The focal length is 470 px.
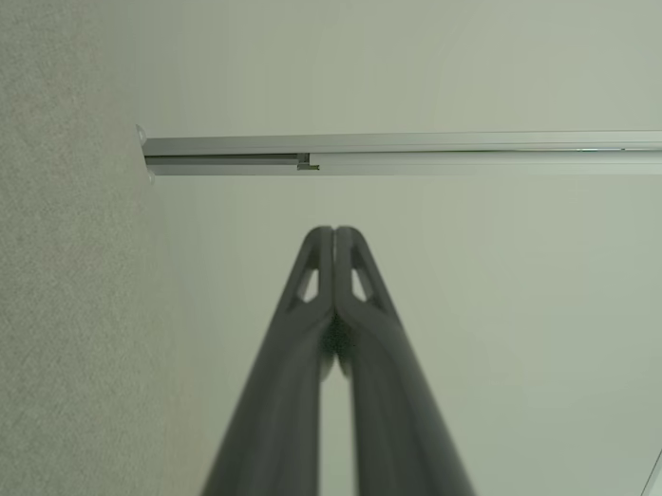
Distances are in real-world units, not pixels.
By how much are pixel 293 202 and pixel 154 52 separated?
11.94 inches

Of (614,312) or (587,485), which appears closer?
(614,312)

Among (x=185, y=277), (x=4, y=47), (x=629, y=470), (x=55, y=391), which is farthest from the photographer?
(x=629, y=470)

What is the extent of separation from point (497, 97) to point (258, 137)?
0.366 m

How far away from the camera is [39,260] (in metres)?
0.250

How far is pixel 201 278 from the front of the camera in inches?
33.54

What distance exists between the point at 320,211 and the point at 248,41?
0.287 m

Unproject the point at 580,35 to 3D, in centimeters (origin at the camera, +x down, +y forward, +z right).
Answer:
(-30.3, 62.2, 35.6)

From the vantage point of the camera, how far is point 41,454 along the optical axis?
0.252 meters

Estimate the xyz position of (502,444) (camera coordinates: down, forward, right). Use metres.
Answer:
(0.436, 1.062, 0.384)

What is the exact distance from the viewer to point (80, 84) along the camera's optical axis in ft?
0.964

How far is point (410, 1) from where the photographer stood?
0.603 metres

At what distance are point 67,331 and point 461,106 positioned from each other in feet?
1.951

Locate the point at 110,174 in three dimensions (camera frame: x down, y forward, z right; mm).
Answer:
(-54, 335, -158)

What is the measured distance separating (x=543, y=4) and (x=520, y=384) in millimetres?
724

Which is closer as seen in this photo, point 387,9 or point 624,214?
point 387,9

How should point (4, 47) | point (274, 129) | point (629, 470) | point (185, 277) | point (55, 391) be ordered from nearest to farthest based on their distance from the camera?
1. point (4, 47)
2. point (55, 391)
3. point (274, 129)
4. point (185, 277)
5. point (629, 470)

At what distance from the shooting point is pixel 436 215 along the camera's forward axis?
2.557 feet

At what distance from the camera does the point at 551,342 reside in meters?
0.913

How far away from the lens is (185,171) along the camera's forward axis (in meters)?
0.746

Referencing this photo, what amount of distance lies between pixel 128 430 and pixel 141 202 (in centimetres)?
17.8

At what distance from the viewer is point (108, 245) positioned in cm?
32.9

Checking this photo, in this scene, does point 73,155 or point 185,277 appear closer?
point 73,155
